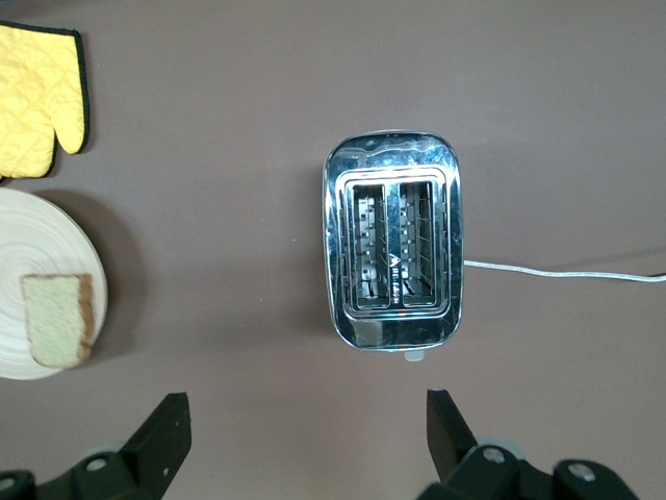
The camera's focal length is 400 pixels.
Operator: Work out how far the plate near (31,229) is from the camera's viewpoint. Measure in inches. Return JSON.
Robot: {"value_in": 24.4}
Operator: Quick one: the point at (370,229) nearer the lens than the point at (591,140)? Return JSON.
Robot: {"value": true}
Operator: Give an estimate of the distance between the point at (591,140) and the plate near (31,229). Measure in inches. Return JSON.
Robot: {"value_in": 34.0}
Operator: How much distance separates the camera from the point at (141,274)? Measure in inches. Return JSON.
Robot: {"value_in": 25.7}
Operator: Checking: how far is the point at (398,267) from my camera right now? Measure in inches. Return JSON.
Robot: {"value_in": 17.9}
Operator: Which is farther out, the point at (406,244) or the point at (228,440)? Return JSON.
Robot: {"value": "point at (228,440)"}
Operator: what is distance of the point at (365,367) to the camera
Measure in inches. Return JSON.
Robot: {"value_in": 25.7}
